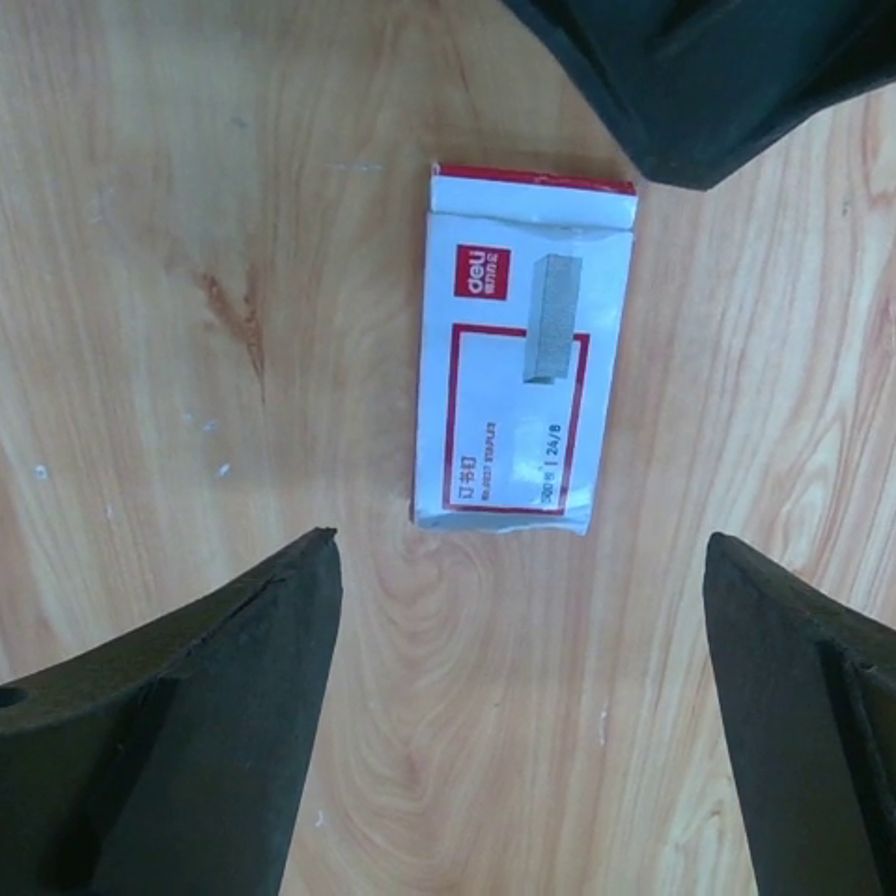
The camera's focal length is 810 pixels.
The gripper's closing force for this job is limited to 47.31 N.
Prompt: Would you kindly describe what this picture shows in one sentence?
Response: A white and red Deli staple box lies on a light wood-grain surface, with dark gripper fingers around it.

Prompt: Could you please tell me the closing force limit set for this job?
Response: 47.31 N

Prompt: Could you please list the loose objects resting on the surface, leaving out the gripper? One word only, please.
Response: Box

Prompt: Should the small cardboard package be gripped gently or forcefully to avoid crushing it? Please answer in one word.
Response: Gently

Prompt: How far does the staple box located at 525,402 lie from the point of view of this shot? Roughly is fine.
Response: roughly 6 inches

